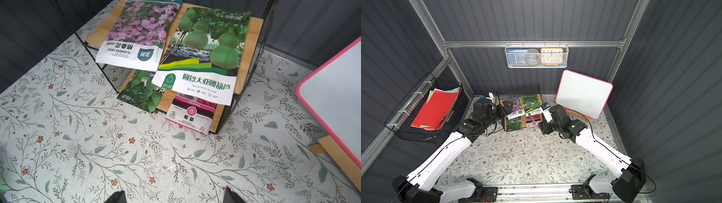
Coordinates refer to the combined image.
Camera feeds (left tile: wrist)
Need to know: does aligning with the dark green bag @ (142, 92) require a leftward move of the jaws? Yep
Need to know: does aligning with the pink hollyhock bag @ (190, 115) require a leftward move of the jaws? Nope
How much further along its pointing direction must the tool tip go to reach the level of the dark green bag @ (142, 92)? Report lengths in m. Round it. ~0.31m
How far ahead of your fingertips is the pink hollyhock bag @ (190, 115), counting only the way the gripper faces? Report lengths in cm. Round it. ~26cm
